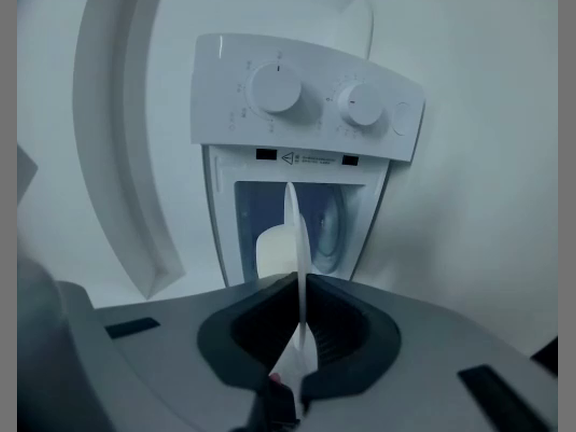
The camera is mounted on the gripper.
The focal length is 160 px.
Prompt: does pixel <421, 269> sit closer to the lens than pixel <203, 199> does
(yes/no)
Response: yes

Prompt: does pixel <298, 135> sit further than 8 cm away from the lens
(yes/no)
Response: yes

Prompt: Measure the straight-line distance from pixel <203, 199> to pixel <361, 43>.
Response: Roughly 64 cm in a straight line.

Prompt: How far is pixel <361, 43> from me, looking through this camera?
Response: That's 21 cm.

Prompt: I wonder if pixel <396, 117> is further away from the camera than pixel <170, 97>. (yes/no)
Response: no

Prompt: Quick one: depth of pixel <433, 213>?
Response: Looks like 15 cm.

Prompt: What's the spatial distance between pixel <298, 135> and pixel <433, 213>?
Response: ~18 cm

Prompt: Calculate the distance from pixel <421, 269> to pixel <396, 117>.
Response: Straight line: 20 cm.

